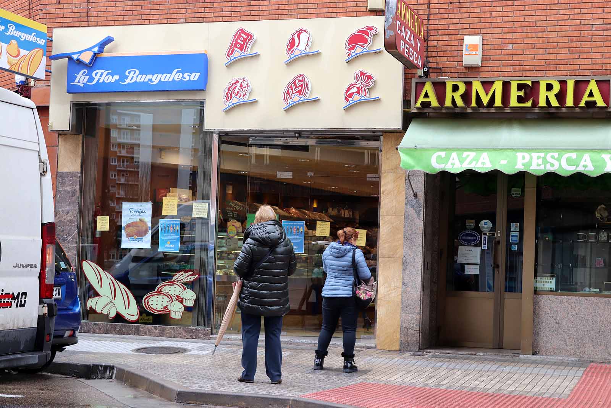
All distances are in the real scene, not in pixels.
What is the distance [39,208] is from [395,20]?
4.67 meters

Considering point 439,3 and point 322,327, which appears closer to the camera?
point 322,327

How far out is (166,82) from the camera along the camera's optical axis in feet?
36.8

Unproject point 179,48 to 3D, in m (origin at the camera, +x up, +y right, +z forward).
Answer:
(2.37, -1.92, 11.27)

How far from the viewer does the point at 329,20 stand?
420 inches

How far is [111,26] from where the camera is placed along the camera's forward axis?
1159 cm

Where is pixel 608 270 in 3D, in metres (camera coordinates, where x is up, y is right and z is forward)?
(-0.93, 4.22, 10.30)

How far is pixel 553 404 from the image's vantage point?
716 cm

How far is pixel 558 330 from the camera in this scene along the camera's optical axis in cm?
1018

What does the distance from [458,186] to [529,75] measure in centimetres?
200

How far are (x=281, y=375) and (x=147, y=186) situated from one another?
192 inches

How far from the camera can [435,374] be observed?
8.71m

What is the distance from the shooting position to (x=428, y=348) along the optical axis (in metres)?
10.7

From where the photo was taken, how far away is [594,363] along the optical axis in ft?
32.1

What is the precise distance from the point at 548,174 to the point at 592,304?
6.23 ft

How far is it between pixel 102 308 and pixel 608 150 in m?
7.73

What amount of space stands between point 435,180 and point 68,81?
5.90 metres

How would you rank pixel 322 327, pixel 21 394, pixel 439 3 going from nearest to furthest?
pixel 21 394 → pixel 322 327 → pixel 439 3

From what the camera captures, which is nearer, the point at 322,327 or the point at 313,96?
the point at 322,327

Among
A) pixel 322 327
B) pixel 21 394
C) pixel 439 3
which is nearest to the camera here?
pixel 21 394

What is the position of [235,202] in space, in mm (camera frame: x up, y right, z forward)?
(24, -1084, 11438)

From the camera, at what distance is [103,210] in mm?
11898
